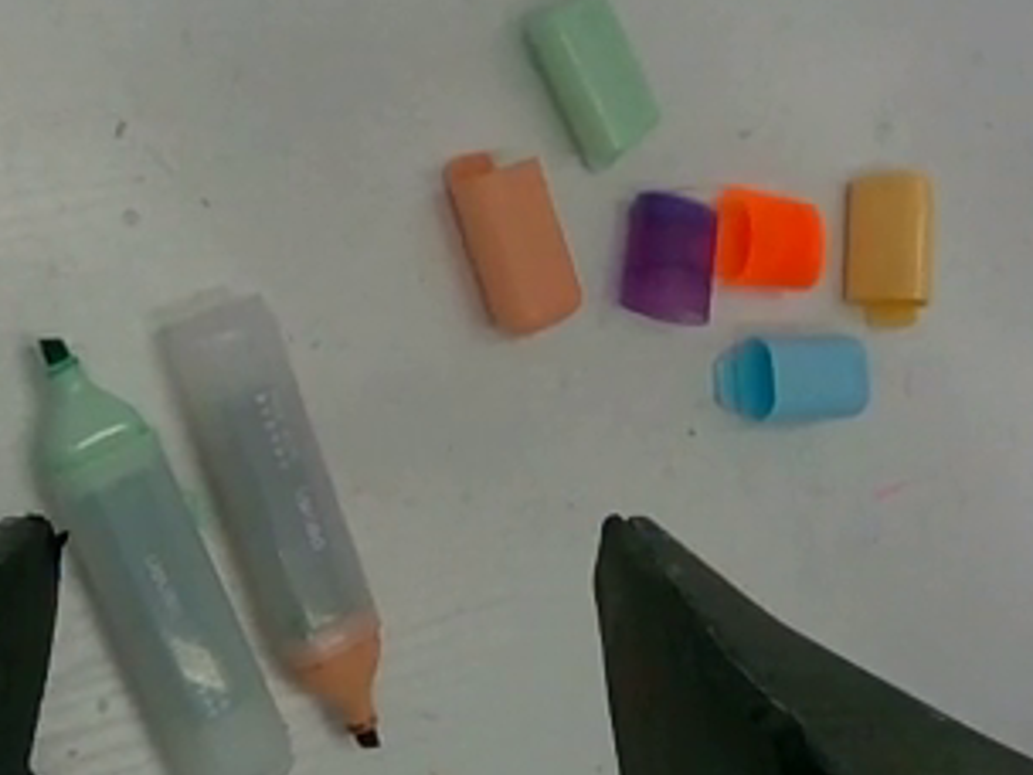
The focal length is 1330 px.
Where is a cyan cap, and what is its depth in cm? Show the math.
Position in the image: (773, 379)
Edge pixels: (715, 379), (868, 379)
Apparent size = 868 - 715 = 153 px
Physical size ≈ 4.5 cm
Depth = focal length · physical size / apparent size = 1330 · 4.5 / 153 = 39.1 cm
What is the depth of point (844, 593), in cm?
38.7
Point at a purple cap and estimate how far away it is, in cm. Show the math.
Position in the image: (664, 287)
Edge pixels: (661, 321), (679, 193)
Apparent size = √((679 - 661)² + (321 - 193)²) = 129 px
Physical size ≈ 3.4 cm
Depth = focal length · physical size / apparent size = 1330 · 3.4 / 129 = 35.1 cm
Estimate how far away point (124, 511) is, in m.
0.262
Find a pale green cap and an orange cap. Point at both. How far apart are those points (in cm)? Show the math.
Pale green cap: pixel (575, 39), depth ≈ 33.2 cm
Orange cap: pixel (773, 236), depth ≈ 36.6 cm
Difference in the image plane ≈ 7.5 cm
Depth difference = 36.6 - 33.2 = 3.4 cm
Distance = √(difference in the image plane² + depth difference²) = √(7.5² + 3.4²) = 8.2 cm
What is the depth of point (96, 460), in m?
0.261
